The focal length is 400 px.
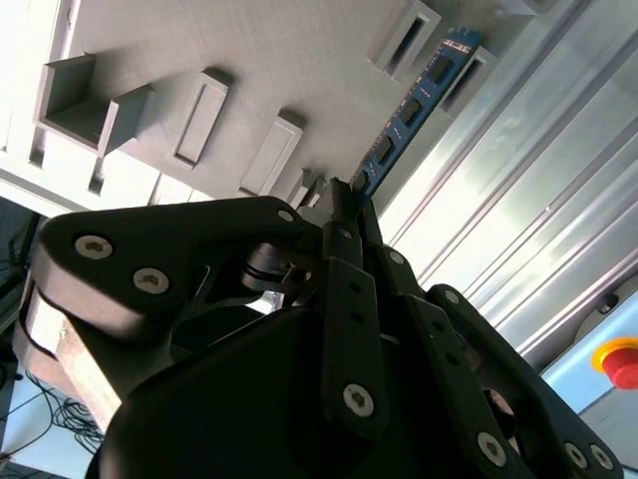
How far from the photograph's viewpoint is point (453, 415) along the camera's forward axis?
7.1 centimetres

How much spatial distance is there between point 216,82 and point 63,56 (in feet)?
0.31

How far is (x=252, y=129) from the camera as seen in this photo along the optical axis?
0.24m

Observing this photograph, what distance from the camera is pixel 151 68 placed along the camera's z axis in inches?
8.76

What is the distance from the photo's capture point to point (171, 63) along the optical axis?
0.724ft

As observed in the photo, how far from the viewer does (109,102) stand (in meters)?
0.23

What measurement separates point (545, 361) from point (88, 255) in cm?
36.8

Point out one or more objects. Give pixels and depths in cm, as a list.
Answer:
- red button (617, 360): 27.0 cm

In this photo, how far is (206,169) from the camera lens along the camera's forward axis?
0.826ft

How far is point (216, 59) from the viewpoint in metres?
0.22

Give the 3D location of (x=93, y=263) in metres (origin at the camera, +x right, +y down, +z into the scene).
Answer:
(-0.042, 0.005, 0.073)

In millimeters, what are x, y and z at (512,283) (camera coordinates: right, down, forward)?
(148, 36, 298)

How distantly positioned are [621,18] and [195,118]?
0.776 feet

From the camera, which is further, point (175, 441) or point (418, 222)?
point (418, 222)

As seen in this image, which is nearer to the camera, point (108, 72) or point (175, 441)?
point (175, 441)

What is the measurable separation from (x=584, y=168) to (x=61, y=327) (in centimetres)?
28.8

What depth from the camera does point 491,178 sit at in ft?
0.84

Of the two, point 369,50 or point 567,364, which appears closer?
point 369,50
